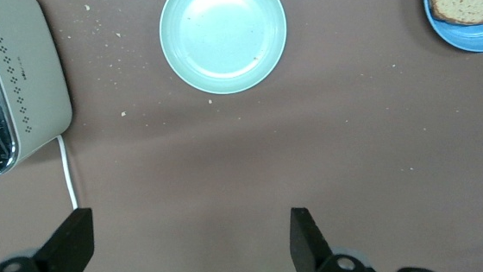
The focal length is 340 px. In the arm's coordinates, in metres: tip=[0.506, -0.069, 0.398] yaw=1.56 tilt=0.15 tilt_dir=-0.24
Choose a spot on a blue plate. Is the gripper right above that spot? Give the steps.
Blue plate: pixel (223, 20)
Where the gripper would land: (215, 70)
Offset right in the picture ~ 0.015 m
Offset up in the picture ~ 0.081 m
Picture right, in the arm's axes = (cos(yaw), sin(yaw)) = (cos(1.56), sin(1.56)) = (0.011, 1.000)
Picture up, in the arm's axes = (-sin(yaw), cos(yaw)) = (-1.000, 0.011)
Move = offset right * picture right + offset up * picture up = 0.015 * (0.011, 1.000) + 0.081 * (-1.000, 0.011) = (-0.081, 0.016) m
Goal = tip + move = (0.506, -0.069) + (-0.081, 0.016) = (0.425, -0.053) m
Length of the move = sqrt((-0.081)**2 + 0.016**2) = 0.083 m
Lined up (within 0.02 m)? 0.083 >= 0.02, so no
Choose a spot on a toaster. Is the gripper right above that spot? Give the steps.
Toaster: pixel (3, 104)
Where the gripper would land: (215, 70)
Offset right in the picture ~ -0.248 m
Offset up in the picture ~ -0.005 m
Picture right, in the arm's axes = (cos(yaw), sin(yaw)) = (cos(1.56), sin(1.56)) = (0.011, 1.000)
Picture up, in the arm's axes = (-sin(yaw), cos(yaw)) = (-1.000, 0.011)
Move = offset right * picture right + offset up * picture up = -0.248 * (0.011, 1.000) + (-0.005) * (-1.000, 0.011) = (0.002, -0.248) m
Goal = tip + move = (0.506, -0.069) + (0.002, -0.248) = (0.508, -0.317) m
Length of the move = sqrt(0.002**2 + (-0.248)**2) = 0.248 m
Lined up (within 0.02 m)? 0.248 >= 0.02, so no
